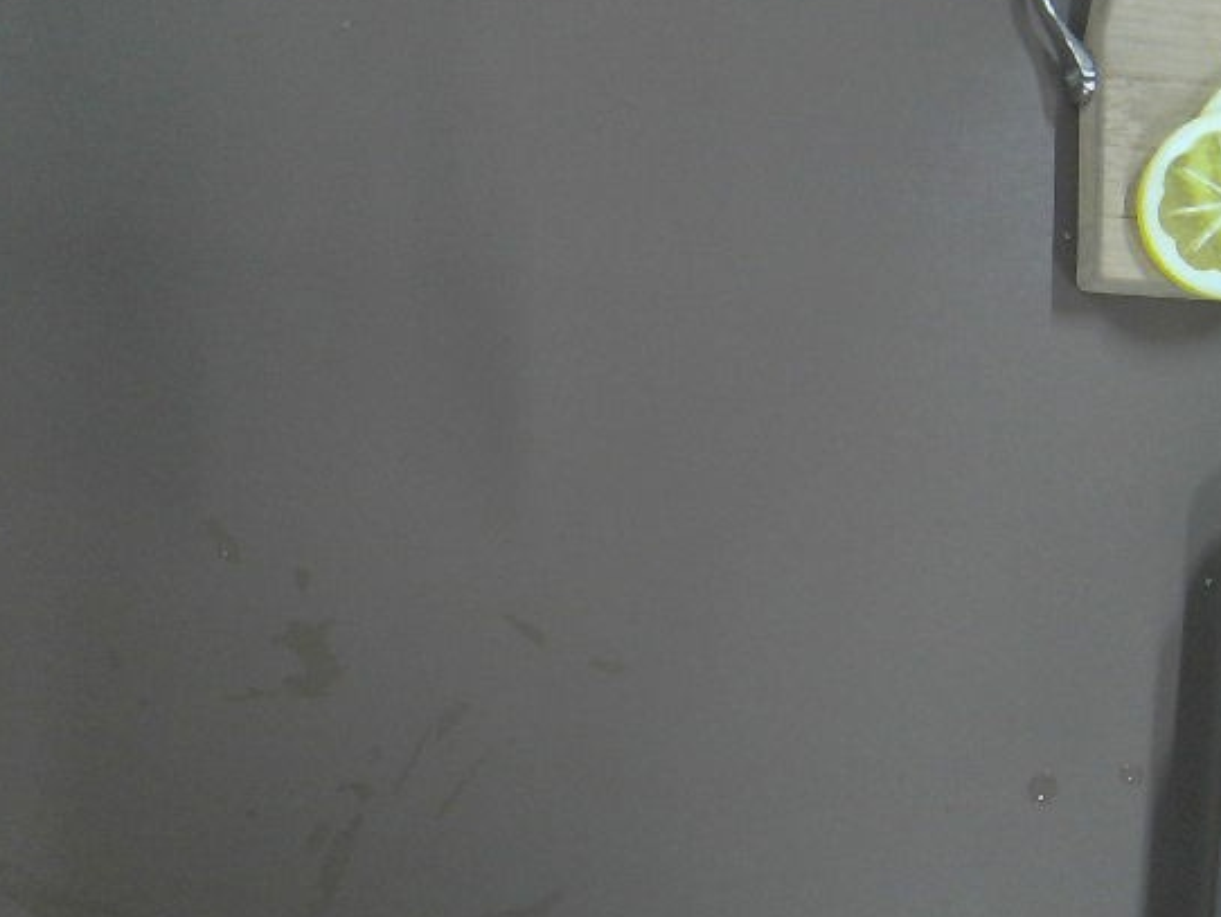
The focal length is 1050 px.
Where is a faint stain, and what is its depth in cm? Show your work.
Pixel: (307, 640)
Edges: (300, 620), (317, 695)
Apparent size = √((317 − 300)² + (695 − 620)²) = 77 px
True size ≈ 2.3 cm
Depth = focal length × true size ÷ apparent size = 1050 × 2.3 ÷ 77 = 31.4 cm
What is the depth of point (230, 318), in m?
0.319
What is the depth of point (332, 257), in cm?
32.2
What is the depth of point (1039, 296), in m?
0.340
